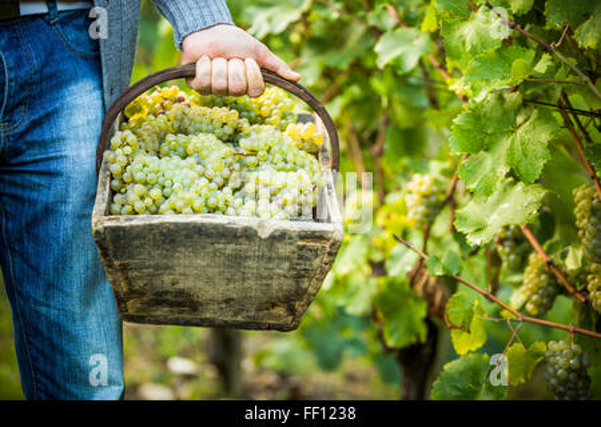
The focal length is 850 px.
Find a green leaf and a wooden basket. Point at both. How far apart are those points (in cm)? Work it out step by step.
Green leaf: pixel (501, 142), depth: about 103.9 cm
Wooden basket: pixel (215, 248), depth: about 93.4 cm
Gap in the image plane: about 36.0 cm
Depth gap = 103.9 - 93.4 = 10.5 cm
Straight-line distance = sqrt(gap in the image plane^2 + depth gap^2) = sqrt(36.0^2 + 10.5^2) = 37.5 cm
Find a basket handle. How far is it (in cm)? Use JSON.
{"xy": [190, 72], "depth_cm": 96.5}
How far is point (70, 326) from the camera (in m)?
1.072
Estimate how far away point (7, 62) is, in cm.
98.8
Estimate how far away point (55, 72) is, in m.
1.025
